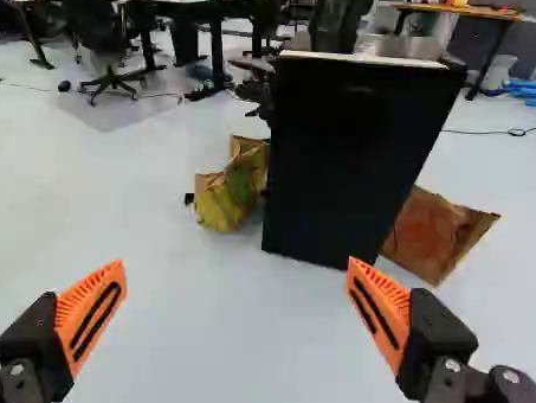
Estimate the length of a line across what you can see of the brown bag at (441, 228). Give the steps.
Actual size ~ 31.3 cm
Edges: (417, 274), (455, 203)
Apparent size = sqrt((455 - 417)**2 + (274 - 203)**2) = 81 px
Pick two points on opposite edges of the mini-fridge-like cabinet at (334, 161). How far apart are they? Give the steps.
Actual size ~ 44.8 cm
Edges: (270, 156), (422, 168)
Apparent size = sqrt((422 - 270)**2 + (168 - 156)**2) = 152 px
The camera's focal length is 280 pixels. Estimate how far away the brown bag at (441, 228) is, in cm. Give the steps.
Depth = focal length * actual size / apparent size = 280 * 31.3 / 81 = 108.2 cm
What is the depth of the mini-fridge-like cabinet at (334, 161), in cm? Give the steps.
Depth = focal length * actual size / apparent size = 280 * 44.8 / 152 = 82.5 cm
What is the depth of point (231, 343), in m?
0.954
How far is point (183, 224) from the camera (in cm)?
138.4
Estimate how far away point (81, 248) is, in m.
1.266
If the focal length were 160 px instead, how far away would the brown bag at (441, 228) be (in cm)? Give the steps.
Depth = focal length * actual size / apparent size = 160 * 31.3 / 81 = 61.8 cm
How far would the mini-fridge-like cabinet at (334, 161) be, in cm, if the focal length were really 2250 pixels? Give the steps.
Depth = focal length * actual size / apparent size = 2250 * 44.8 / 152 = 663.2 cm
